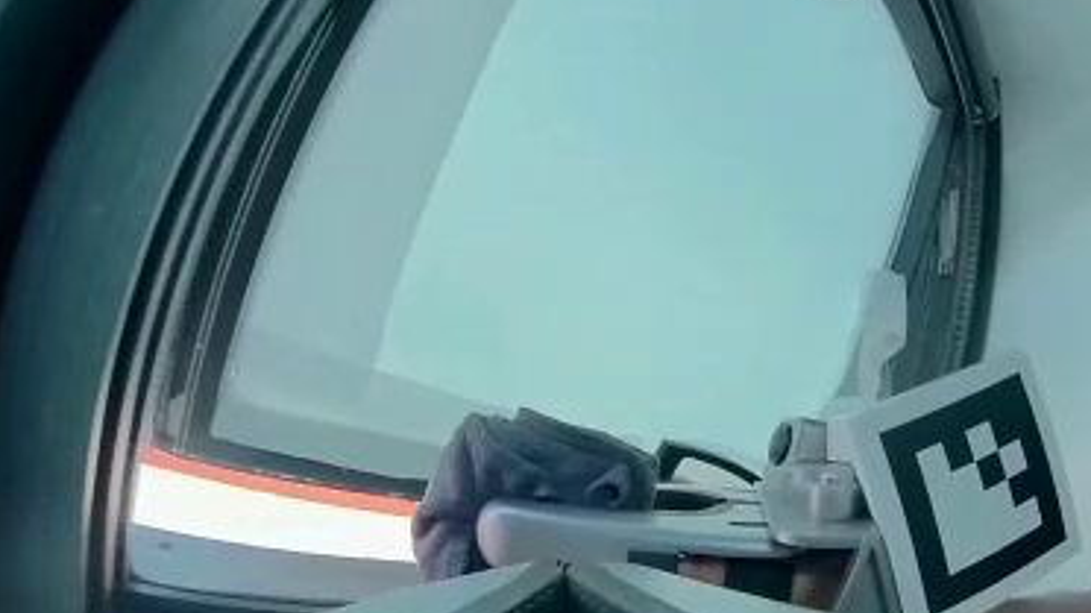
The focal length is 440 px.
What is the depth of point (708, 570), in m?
0.114
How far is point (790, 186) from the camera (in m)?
0.456
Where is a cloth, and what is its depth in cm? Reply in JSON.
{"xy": [541, 459], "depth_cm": 15.7}
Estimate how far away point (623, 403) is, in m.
0.419
